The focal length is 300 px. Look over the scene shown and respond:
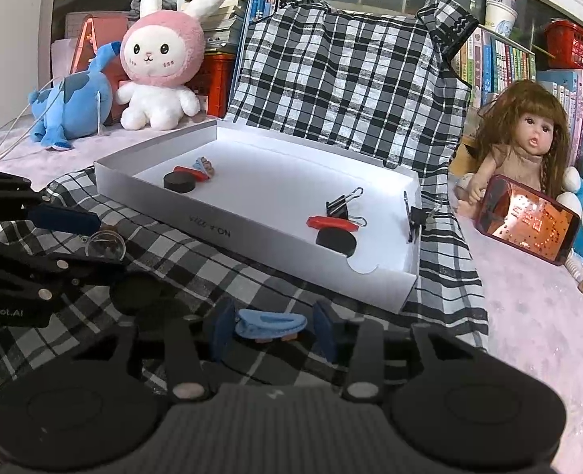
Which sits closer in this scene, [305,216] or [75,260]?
[75,260]

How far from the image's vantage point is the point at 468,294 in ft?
0.68

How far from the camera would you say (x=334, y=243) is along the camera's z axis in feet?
0.79

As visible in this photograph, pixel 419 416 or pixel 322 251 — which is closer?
pixel 419 416

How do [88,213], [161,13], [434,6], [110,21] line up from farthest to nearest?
[110,21]
[161,13]
[434,6]
[88,213]

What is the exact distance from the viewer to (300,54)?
43.4 centimetres

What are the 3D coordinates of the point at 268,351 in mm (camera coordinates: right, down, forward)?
(-12, 63, 155)

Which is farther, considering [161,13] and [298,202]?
[161,13]

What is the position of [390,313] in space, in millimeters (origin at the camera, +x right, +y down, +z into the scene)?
(68, 53, 193)

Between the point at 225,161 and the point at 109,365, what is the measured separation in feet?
1.10

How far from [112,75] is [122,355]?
1.991 feet

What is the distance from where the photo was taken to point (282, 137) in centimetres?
40.1

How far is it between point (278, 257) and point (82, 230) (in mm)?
147

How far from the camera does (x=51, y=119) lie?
364mm

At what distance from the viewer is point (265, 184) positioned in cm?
32.4

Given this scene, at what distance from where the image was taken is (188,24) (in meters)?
0.40

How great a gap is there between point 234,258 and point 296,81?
0.37 metres

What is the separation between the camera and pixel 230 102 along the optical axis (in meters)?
0.50

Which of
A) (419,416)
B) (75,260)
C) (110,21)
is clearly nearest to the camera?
(419,416)

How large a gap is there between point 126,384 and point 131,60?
55.7 centimetres

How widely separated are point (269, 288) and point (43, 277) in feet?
0.45

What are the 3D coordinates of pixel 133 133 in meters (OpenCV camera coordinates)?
(-0.269, -0.177, 0.437)

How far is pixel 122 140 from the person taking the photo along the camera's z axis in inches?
15.82
